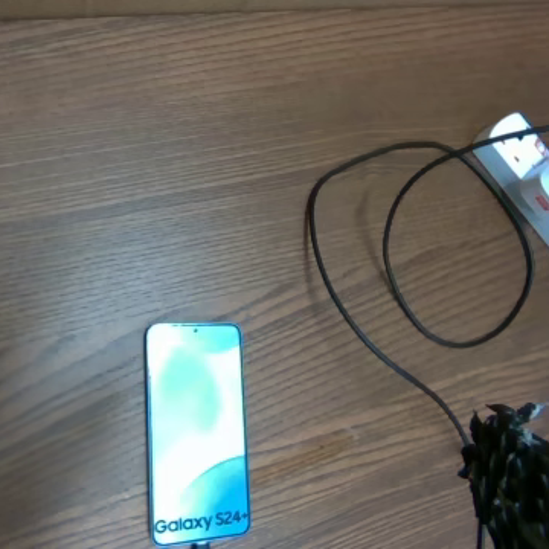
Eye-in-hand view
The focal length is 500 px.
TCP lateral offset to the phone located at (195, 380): Left by 0.7 cm
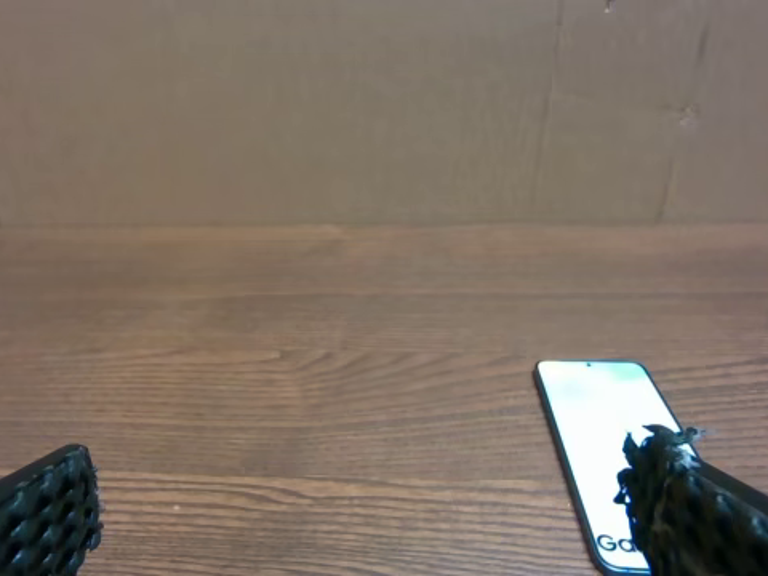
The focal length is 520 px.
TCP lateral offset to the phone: Right by 16.4 cm
